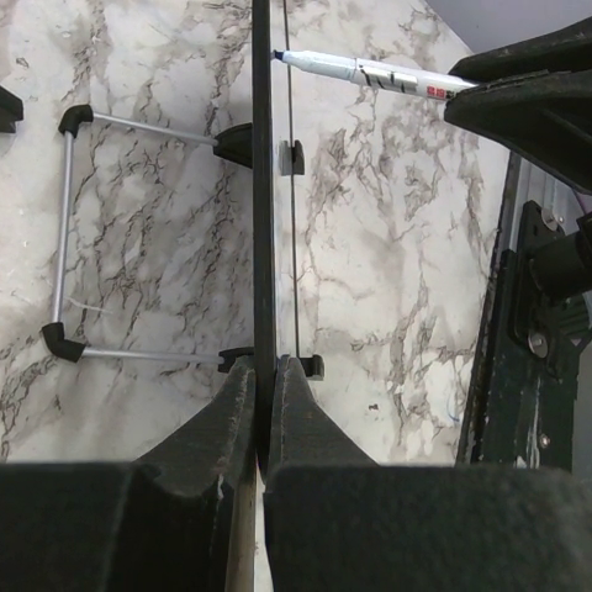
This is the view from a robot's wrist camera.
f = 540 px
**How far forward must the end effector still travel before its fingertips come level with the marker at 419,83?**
I'd say 0.127 metres.

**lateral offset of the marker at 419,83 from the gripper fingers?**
My estimate is 0.059 metres right.

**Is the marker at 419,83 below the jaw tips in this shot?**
No.

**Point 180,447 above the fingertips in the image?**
No.

